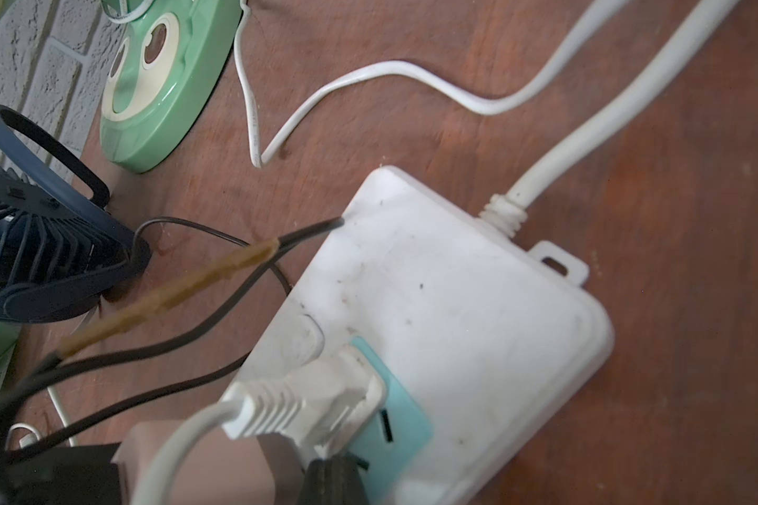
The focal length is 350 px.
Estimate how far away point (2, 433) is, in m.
0.08
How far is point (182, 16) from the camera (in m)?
0.27
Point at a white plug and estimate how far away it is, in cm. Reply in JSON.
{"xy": [314, 406], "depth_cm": 9.0}
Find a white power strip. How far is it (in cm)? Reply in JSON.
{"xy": [482, 333], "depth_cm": 8.7}
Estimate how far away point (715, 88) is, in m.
0.09
